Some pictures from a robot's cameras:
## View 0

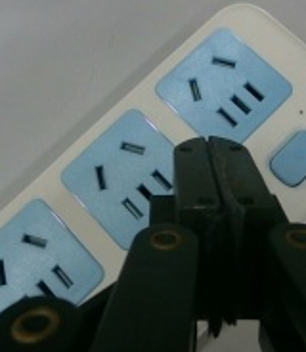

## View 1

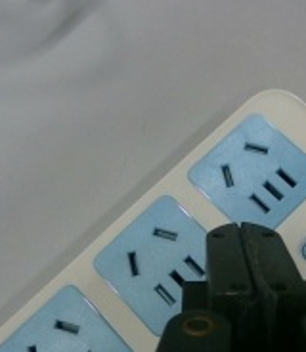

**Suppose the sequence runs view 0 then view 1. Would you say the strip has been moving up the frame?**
no

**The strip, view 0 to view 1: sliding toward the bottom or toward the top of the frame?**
toward the bottom

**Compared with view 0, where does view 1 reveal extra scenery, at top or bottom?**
top

